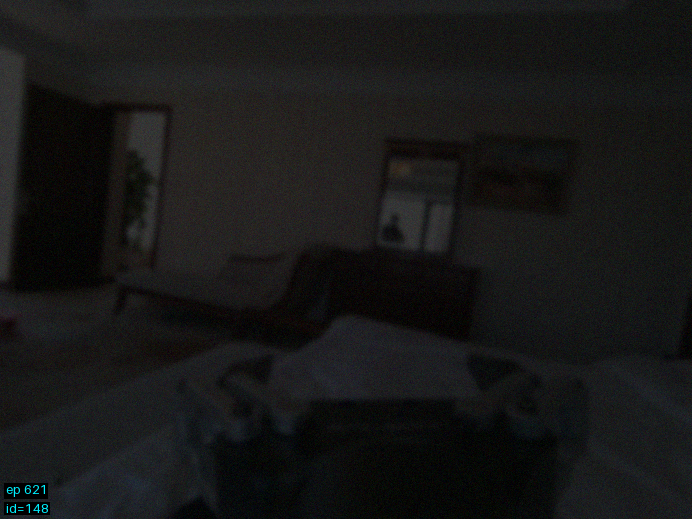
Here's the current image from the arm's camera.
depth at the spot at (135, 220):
5.05 m
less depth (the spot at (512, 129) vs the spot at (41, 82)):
the spot at (512, 129)
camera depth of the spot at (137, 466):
0.62 m
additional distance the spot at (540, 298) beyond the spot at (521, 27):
0.74 m
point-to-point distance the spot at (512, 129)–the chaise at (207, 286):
2.87 m
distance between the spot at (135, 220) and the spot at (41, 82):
1.61 m
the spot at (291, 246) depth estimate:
4.07 m
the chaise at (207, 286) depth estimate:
3.63 m
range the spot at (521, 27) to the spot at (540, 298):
2.01 m
